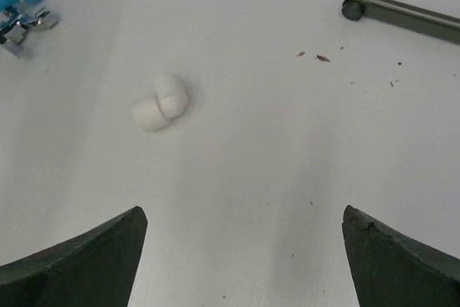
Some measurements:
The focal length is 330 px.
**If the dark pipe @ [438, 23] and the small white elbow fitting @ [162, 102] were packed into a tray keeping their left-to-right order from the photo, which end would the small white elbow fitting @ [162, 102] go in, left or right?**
left

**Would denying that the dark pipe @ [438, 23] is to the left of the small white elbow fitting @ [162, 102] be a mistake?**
no

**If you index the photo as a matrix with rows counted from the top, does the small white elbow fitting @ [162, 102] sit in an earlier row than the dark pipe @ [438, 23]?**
no

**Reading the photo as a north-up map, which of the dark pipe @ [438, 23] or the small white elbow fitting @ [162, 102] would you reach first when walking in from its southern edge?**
the small white elbow fitting

